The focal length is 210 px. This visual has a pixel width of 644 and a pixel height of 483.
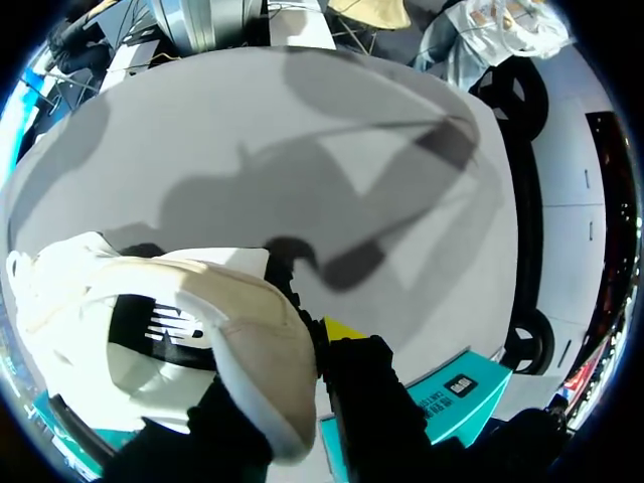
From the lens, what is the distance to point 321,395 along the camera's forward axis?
26.3 cm

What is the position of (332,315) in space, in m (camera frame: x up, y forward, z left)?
(-0.096, 0.262, -0.021)

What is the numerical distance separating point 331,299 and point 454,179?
0.991ft

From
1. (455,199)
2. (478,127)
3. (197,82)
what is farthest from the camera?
(478,127)

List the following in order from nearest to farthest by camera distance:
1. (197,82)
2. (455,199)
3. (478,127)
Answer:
(197,82) → (455,199) → (478,127)

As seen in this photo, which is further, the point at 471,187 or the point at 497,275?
the point at 497,275

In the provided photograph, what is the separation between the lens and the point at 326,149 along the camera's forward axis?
0.830ft

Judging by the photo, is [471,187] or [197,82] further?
[471,187]

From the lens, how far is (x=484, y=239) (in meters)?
0.349

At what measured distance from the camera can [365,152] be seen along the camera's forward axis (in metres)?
0.267

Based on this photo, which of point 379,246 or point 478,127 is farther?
point 478,127

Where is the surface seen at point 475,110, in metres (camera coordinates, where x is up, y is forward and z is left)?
(0.335, 0.350, -0.409)

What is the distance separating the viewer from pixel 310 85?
243 mm

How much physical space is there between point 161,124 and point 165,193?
0.101 meters

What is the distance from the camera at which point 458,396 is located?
9.20 inches

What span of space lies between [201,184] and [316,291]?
0.617 ft

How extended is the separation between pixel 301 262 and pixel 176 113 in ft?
0.855

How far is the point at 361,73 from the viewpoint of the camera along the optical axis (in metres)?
0.263

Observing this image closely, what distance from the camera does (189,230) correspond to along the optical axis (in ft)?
0.704

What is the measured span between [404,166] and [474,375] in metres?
0.418

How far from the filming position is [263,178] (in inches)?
9.24

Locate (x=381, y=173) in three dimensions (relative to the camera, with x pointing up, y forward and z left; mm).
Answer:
(93, 275, -91)

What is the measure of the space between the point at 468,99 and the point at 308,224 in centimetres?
53.3
